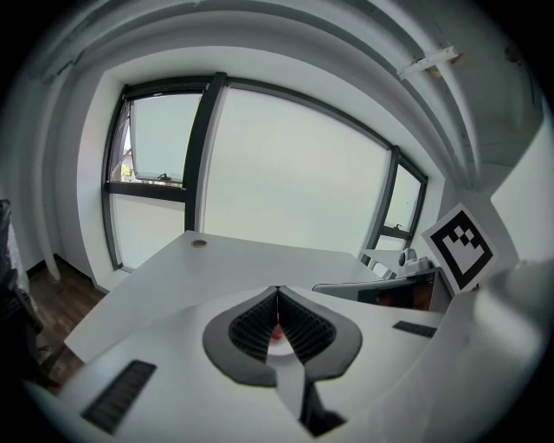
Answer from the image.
Which one is closer to the lens, the point at (277, 333) or point (198, 160), in this image? the point at (277, 333)
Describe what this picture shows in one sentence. A fisheye view past a dark gripper shows a pale tabletop in a white room with large covered windows and a black-and-white square pattern on the right.
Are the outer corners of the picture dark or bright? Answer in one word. Dark
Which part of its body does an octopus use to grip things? An octopus grips things with the suckers on its arms.
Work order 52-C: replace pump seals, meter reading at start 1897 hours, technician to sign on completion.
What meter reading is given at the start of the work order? The meter reading at the start is 1897 hours.
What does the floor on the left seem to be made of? Dark wood or wood-look planks
